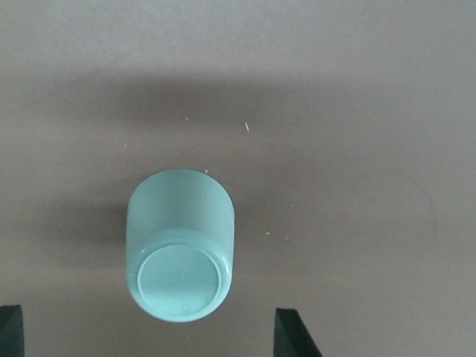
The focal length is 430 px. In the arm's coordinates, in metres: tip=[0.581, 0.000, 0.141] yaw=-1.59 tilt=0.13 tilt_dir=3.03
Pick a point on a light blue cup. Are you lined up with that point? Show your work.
Light blue cup: pixel (180, 210)
Spot straight below the gripper: (160, 254)
Offset right in the picture ≈ 0.010 m
Offset up in the picture ≈ 0.011 m
Picture right, in the arm's axes = (cos(yaw), sin(yaw)) = (cos(-1.59), sin(-1.59)) = (-0.019, -1.000)
Picture up, in the arm's axes = (-sin(yaw), cos(yaw)) = (1.000, -0.019)
Move = offset right · picture right + offset up · picture up = 0.010 · (-0.019, -1.000) + 0.011 · (1.000, -0.019) = (0.011, -0.010) m
Goal = tip + move = (0.581, 0.000) + (0.011, -0.010) = (0.592, -0.010) m
Distance to move = √(0.011² + (-0.010)²) = 0.015 m
Lined up (within 0.02 m)? 0.015 < 0.02, so yes
